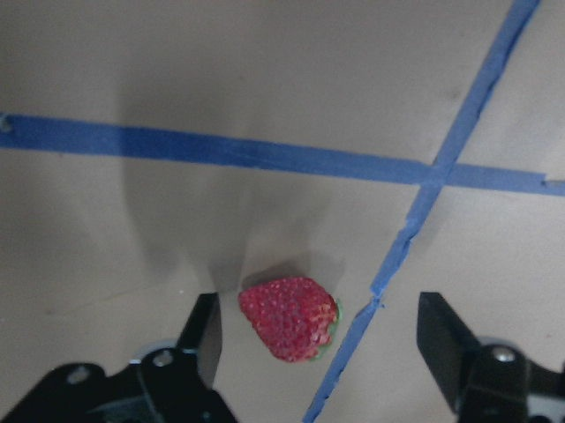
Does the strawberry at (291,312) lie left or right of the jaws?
left
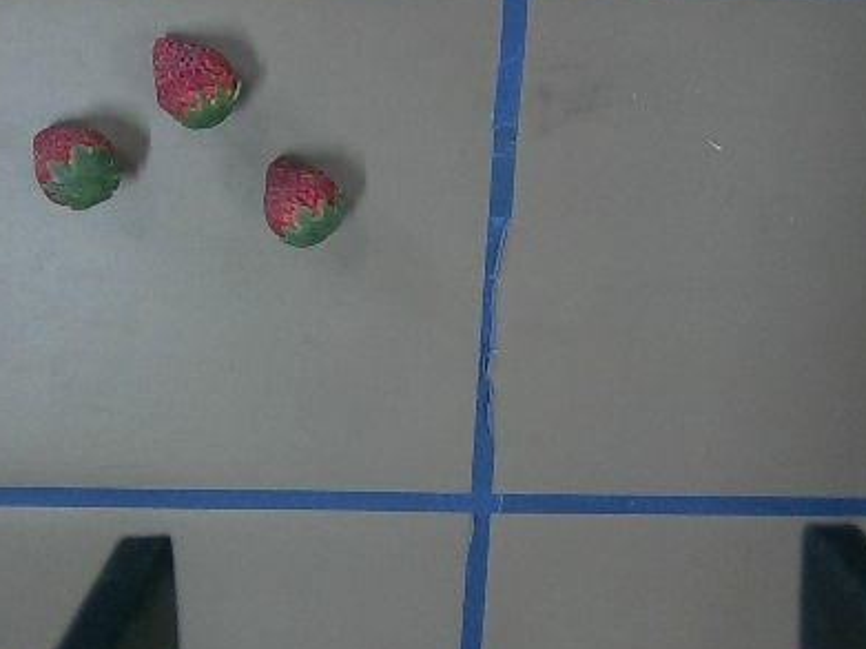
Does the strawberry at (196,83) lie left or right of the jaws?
left
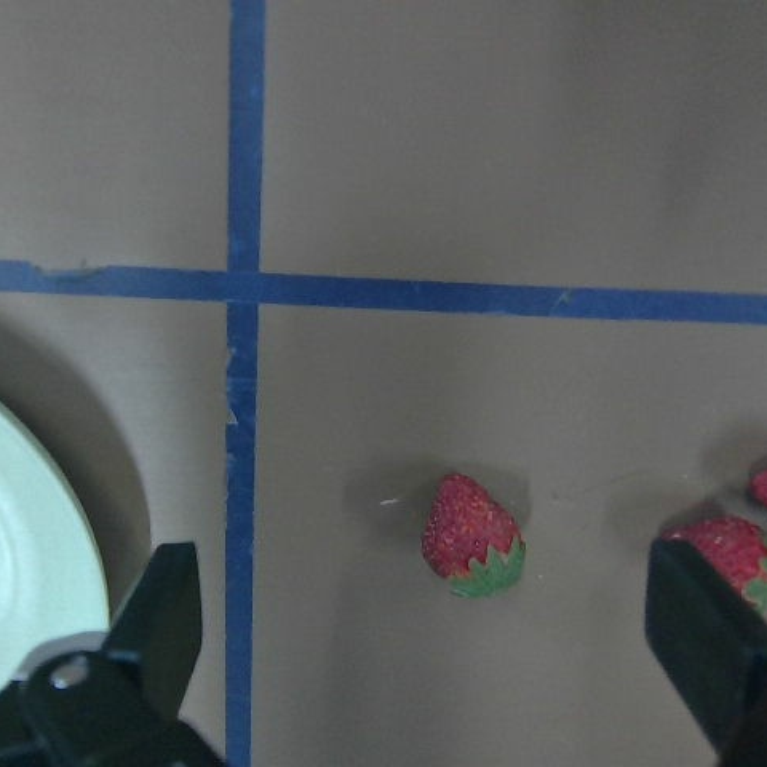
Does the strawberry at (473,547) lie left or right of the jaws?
right
